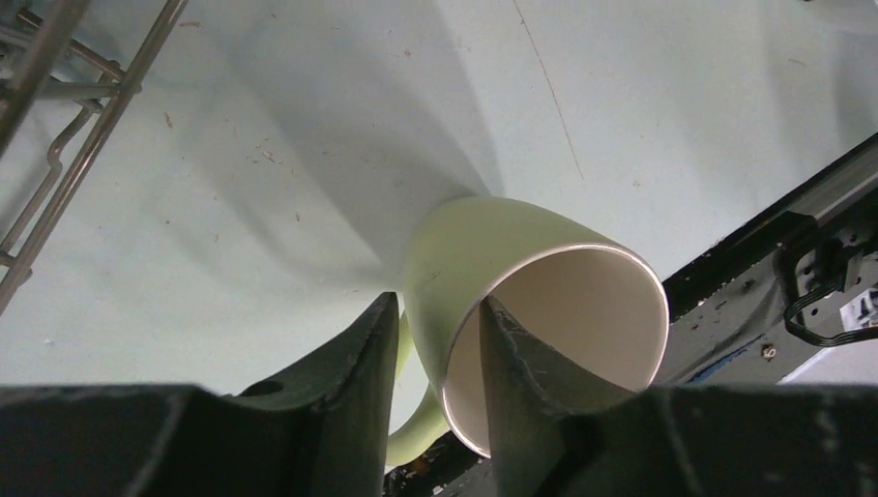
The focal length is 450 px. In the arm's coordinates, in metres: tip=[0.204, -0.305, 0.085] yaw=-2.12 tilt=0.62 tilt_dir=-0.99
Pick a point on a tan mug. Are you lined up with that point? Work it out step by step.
Tan mug: pixel (495, 245)
Spot straight below the gripper: (434, 302)
Gap right in the picture ~ 0.019 m
Gap up in the picture ~ 0.020 m
Picture right, in the arm's axes = (cos(yaw), sin(yaw)) = (cos(-2.12), sin(-2.12)) = (-0.522, -0.853)
Picture up, in the arm's axes = (-sin(yaw), cos(yaw)) = (0.853, -0.522)
Move = gap right * picture right + gap up * picture up = 0.019 * (-0.522, -0.853) + 0.020 * (0.853, -0.522) = (0.007, -0.027) m
Target = tip + move = (0.204, -0.305) + (0.007, -0.027) = (0.211, -0.332) m
Length of the move = sqrt(0.007**2 + (-0.027)**2) = 0.028 m
Lined up (within 0.02 m)? 0.028 >= 0.02, so no
